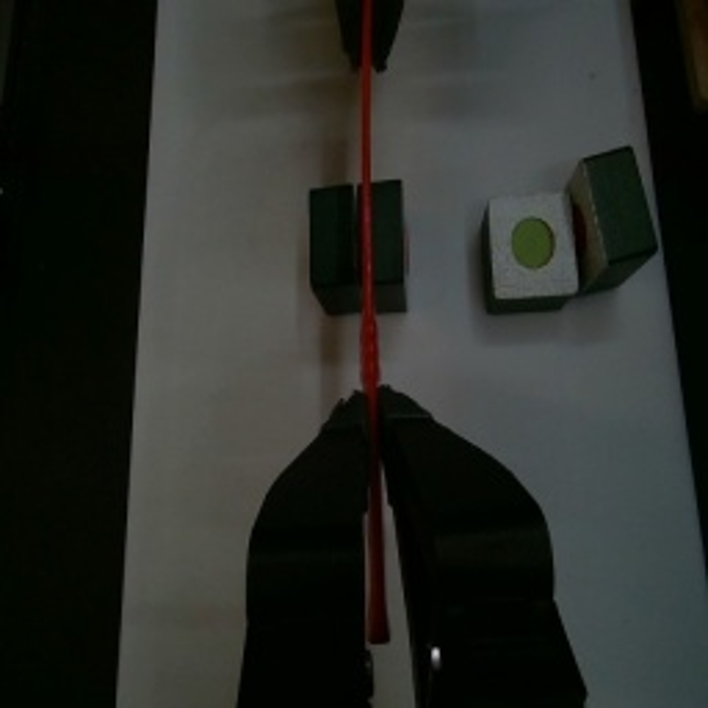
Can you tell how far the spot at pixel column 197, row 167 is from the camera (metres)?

0.22 metres

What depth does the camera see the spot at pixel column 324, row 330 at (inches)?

8 inches

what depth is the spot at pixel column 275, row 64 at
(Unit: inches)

9 inches

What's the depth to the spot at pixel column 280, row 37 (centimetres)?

23 centimetres

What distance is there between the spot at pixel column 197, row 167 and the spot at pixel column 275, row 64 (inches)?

2 inches

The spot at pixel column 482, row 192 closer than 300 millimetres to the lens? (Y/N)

Y

